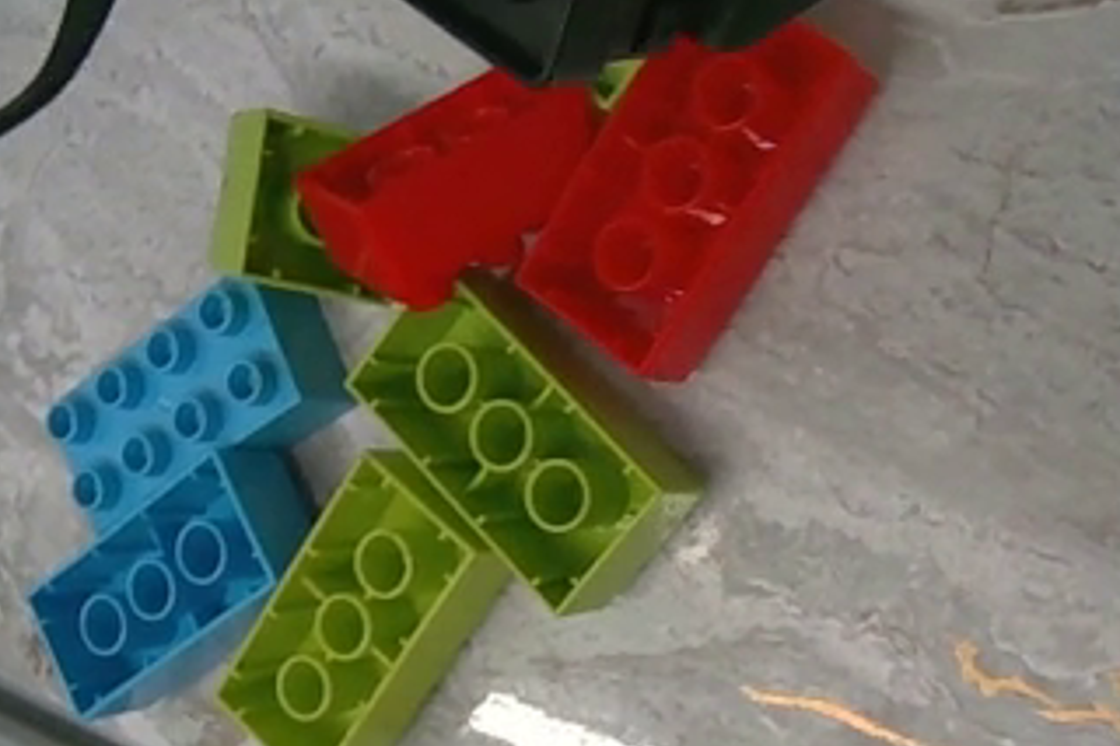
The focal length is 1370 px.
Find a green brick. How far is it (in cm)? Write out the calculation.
Pixel: (386, 593)
Endpoints: (288, 577), (440, 682)
Apparent size = √((440 − 288)² + (682 − 577)²) = 185 px
Actual size ≈ 3.7 cm
Distance from the camera = focal length × actual size / apparent size = 1370 × 3.7 / 185 = 27.4 cm
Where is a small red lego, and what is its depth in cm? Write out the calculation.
Pixel: (715, 148)
Endpoints: (607, 125), (781, 237)
Apparent size = √((781 − 607)² + (237 − 125)²) = 207 px
Actual size ≈ 3.6 cm
Distance from the camera = focal length × actual size / apparent size = 1370 × 3.6 / 207 = 23.8 cm
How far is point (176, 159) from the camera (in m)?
0.305
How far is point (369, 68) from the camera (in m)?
0.283
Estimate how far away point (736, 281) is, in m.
0.244
